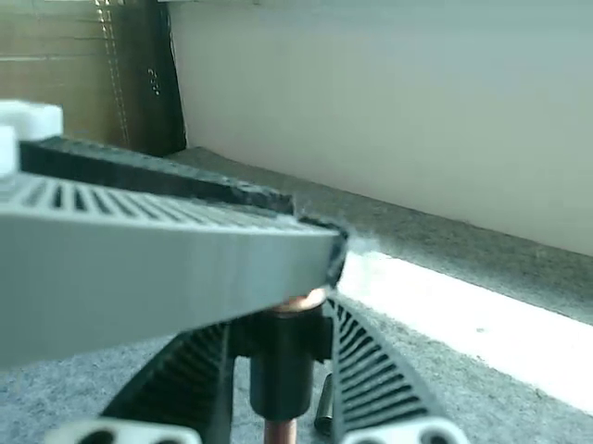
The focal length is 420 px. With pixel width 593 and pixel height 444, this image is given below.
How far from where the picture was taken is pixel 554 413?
25.6 centimetres

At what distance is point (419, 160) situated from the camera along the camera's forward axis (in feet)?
1.650

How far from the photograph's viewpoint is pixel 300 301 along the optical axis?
0.108m

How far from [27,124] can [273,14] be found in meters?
0.542

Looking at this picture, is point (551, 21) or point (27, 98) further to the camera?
point (27, 98)

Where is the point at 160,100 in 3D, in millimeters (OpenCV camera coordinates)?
(-255, -213, 729)

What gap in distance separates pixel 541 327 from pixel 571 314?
0.036 metres

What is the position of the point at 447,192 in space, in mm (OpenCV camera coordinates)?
(165, -35, 494)

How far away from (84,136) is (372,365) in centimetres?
76.0

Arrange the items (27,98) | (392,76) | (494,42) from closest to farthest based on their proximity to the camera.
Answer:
(494,42), (392,76), (27,98)

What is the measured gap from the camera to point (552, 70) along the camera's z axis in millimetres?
391

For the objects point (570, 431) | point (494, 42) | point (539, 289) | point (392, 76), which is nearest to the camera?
point (570, 431)

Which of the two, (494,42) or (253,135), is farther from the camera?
(253,135)

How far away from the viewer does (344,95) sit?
53.9 cm

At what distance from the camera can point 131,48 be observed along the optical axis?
2.401 feet

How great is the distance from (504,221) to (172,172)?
1.447 feet

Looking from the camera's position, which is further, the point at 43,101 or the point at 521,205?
the point at 43,101

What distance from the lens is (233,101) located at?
67.1 cm

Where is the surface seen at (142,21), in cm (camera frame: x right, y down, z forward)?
(-27.8, -33.9, 70.7)

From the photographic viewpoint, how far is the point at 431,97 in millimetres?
469

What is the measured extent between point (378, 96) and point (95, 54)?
498 millimetres

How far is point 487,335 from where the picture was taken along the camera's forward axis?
1.048ft

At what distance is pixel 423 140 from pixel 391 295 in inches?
8.39
